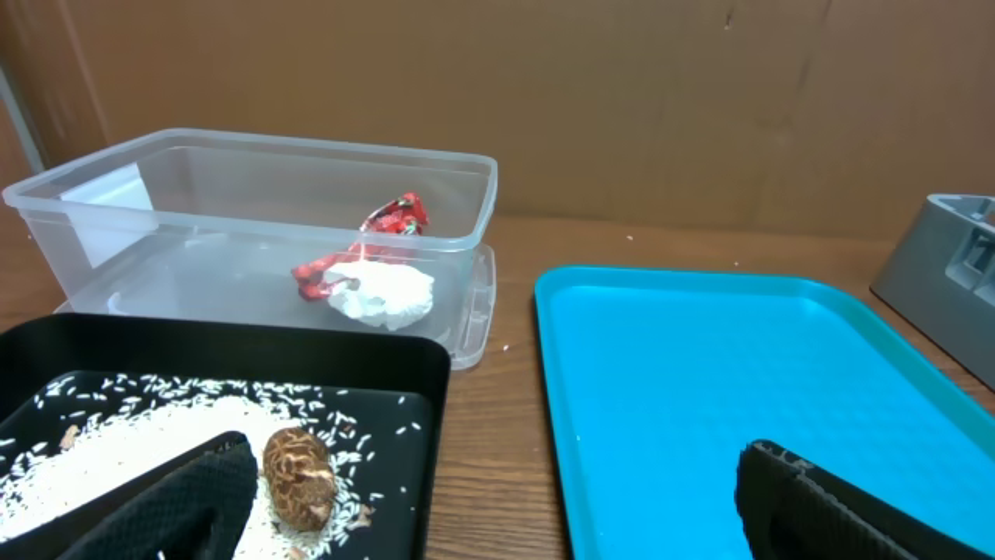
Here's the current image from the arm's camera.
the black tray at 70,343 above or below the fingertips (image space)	above
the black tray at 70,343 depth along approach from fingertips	20.0 centimeters
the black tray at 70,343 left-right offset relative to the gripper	left 27.6 centimeters
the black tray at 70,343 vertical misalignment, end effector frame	down 10.4 centimeters
